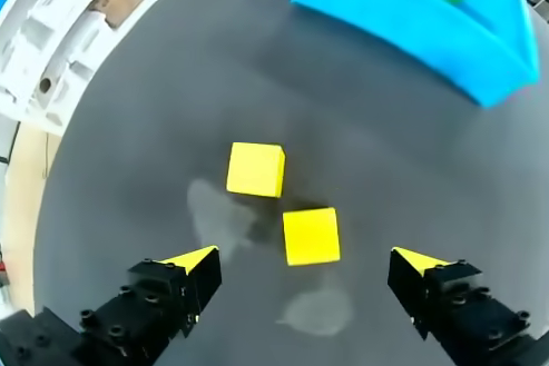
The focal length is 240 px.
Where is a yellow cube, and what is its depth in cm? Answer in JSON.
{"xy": [309, 229], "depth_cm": 12.9}
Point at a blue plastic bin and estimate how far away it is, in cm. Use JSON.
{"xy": [477, 40], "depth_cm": 11.7}
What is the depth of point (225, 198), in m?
0.165
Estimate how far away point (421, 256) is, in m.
0.089
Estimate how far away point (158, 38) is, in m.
0.196
